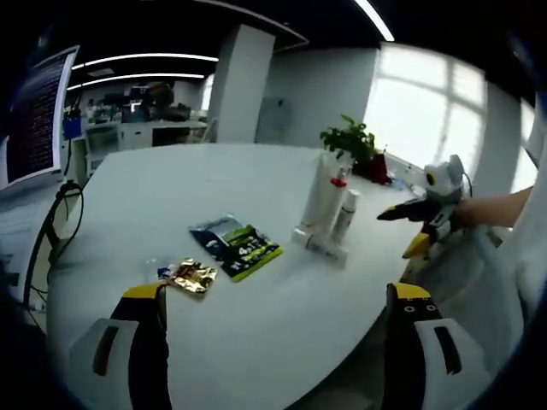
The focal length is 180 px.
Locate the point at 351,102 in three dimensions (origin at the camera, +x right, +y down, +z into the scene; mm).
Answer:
(1141, -1557, 2288)

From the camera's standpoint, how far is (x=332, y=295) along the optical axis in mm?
261

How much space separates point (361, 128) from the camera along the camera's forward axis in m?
1.064

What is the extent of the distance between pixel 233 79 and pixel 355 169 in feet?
7.987

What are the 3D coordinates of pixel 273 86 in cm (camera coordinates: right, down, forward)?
(-6.8, -252.6, 332.3)

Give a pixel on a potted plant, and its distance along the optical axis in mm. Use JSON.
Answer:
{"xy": [350, 142], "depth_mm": 978}

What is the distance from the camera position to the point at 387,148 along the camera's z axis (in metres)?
2.112

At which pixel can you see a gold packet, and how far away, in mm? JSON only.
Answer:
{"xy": [193, 276], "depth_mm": 239}

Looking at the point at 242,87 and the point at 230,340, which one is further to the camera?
the point at 242,87

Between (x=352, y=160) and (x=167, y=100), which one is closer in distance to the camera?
(x=352, y=160)

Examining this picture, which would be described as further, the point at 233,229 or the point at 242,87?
the point at 242,87

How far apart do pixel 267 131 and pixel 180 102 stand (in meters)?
4.352

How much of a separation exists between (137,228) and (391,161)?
2.616m

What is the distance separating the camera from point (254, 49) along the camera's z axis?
2.181m

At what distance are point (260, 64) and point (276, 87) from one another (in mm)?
910

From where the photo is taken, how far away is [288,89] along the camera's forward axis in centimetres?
307.7

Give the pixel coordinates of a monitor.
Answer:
[34, 119]

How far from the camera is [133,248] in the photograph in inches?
9.69

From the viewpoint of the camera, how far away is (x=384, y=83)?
6.079ft

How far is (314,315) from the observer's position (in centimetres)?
22.3
